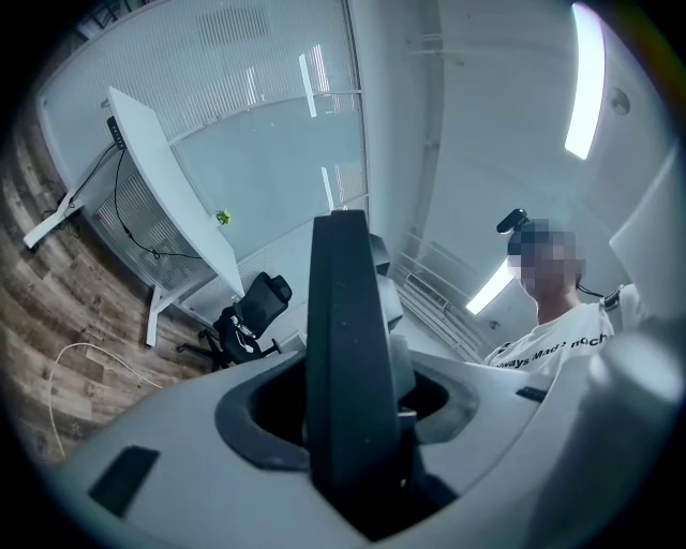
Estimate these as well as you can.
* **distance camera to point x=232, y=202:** 104 cm.
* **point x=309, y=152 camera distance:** 116 cm.
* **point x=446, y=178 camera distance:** 183 cm.
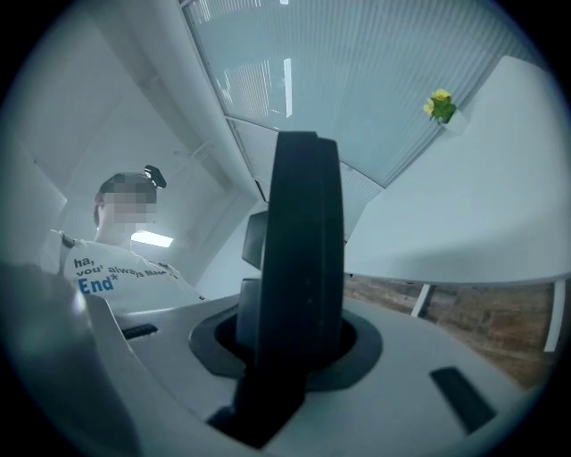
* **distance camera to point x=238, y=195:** 268 cm.
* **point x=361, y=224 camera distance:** 89 cm.
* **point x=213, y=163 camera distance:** 216 cm.
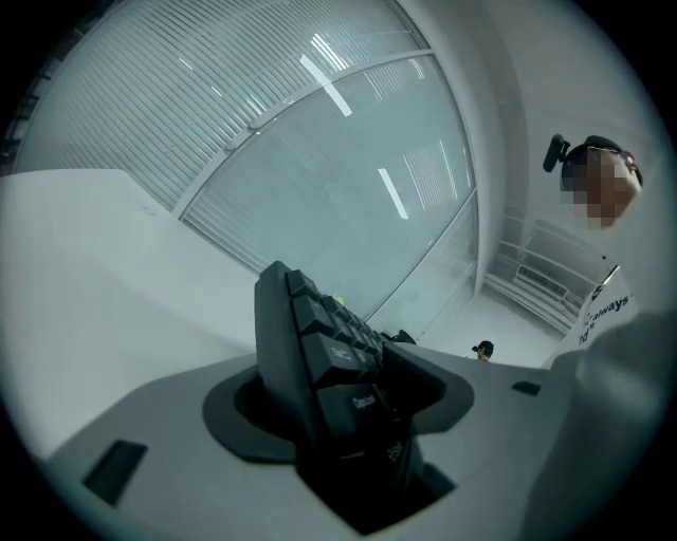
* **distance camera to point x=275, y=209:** 51 cm.
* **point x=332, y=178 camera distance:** 55 cm.
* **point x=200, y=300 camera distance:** 28 cm.
